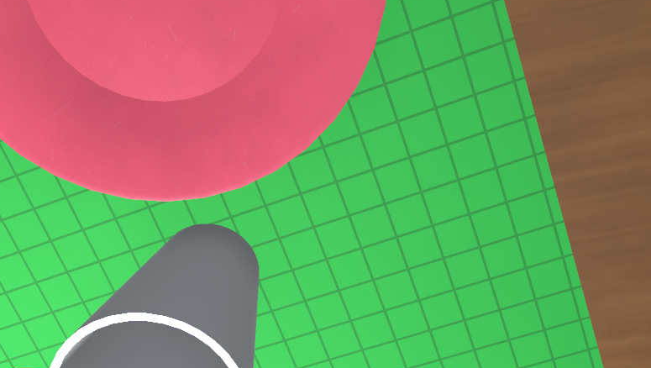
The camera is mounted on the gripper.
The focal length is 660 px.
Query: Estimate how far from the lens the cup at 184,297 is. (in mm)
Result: 237 millimeters
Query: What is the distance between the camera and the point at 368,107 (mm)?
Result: 304 millimeters
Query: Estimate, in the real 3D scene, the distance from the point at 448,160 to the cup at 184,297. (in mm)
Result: 142 millimeters
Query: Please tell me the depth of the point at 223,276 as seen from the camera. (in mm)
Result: 270 millimeters
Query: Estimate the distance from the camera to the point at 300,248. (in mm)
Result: 328 millimeters
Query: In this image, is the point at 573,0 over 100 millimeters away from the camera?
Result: yes
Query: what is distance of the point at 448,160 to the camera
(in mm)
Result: 311 millimeters
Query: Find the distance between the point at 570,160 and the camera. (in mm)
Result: 310 millimeters
